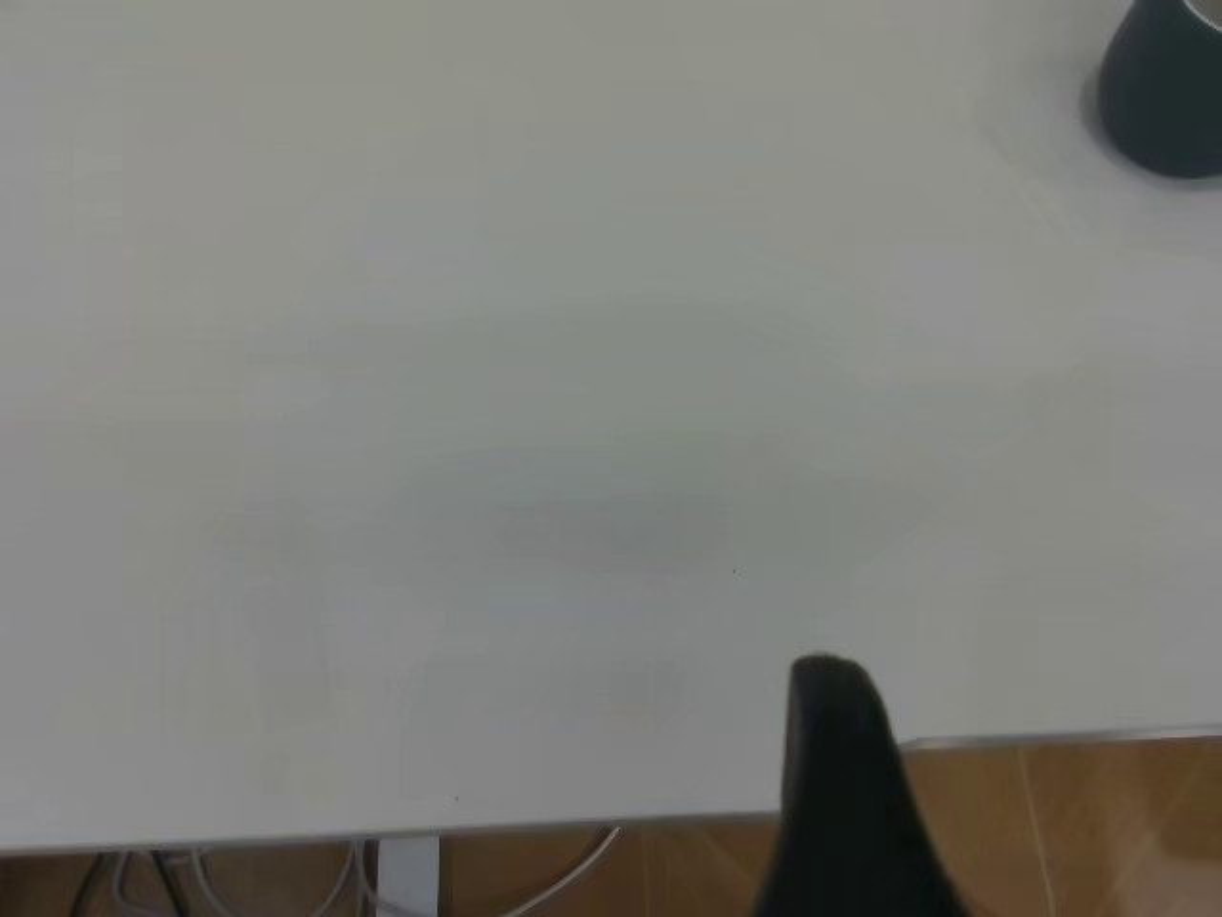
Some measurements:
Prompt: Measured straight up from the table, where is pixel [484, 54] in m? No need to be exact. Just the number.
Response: 0.00

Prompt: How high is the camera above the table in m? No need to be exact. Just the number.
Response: 0.44

